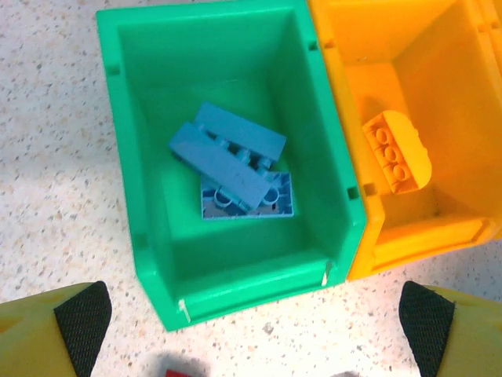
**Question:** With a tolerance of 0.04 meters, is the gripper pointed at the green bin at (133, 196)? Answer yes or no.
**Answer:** No

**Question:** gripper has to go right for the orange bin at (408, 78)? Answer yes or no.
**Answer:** Yes

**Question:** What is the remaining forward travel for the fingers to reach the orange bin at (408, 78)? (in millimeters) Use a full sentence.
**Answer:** Counting only the direction the gripper points, the orange bin at (408, 78) is ahead of the jaw tips by 203 millimeters.

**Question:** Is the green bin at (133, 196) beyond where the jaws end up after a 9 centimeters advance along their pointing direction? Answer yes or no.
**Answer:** No

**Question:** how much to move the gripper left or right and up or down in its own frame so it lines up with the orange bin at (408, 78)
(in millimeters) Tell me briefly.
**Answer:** The gripper should go 127 millimeters right and 39 millimeters up.

